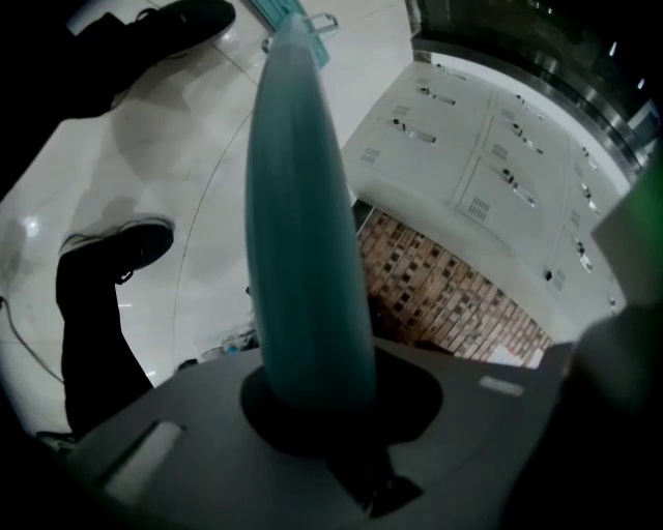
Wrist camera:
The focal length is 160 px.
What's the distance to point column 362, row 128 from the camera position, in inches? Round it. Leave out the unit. 21
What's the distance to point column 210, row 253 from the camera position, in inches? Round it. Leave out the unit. 16
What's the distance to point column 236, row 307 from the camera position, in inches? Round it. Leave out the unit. 25
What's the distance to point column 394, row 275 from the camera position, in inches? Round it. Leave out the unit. 34
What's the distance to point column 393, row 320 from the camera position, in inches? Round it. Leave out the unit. 34
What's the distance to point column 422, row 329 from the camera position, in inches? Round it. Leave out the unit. 31
